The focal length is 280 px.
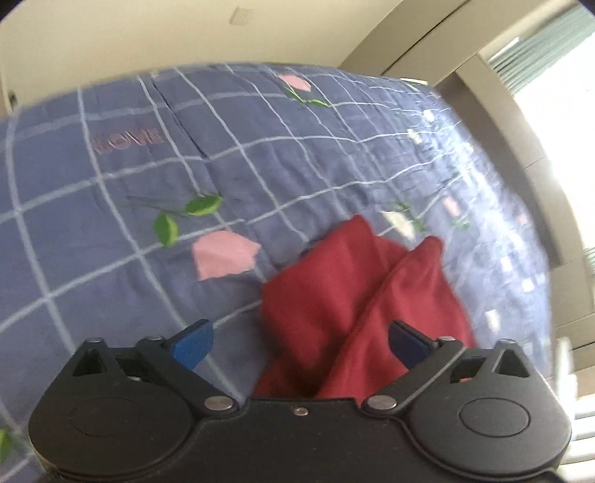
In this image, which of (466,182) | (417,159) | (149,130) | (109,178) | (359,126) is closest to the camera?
(109,178)

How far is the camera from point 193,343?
0.113 meters

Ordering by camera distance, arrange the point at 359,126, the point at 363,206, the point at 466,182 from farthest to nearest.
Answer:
1. the point at 466,182
2. the point at 359,126
3. the point at 363,206

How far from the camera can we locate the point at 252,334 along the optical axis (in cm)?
17.9

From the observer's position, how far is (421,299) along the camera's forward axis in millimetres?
268

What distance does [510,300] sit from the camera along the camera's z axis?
1.631 feet

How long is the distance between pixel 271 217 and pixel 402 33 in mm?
1776

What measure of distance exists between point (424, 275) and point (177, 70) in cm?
35.4

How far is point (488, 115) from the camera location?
1.318 meters

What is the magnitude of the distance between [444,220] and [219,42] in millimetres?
1131

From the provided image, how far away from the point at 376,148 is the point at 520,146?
143.5 cm

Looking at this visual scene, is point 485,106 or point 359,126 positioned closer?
point 359,126

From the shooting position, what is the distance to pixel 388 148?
39.4cm

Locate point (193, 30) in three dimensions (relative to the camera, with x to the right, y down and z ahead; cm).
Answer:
(-41.1, -86.4, 74.4)

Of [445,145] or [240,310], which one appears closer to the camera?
[240,310]

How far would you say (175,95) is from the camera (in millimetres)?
217

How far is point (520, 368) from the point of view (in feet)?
0.224

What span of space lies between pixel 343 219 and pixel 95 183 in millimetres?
220

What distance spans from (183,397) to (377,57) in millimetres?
1948

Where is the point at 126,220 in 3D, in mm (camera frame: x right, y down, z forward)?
(-117, -23, 160)

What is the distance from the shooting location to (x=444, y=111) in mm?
791

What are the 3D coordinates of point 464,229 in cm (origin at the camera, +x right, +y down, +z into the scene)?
(30.6, -4.8, 45.2)

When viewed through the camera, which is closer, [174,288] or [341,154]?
[174,288]
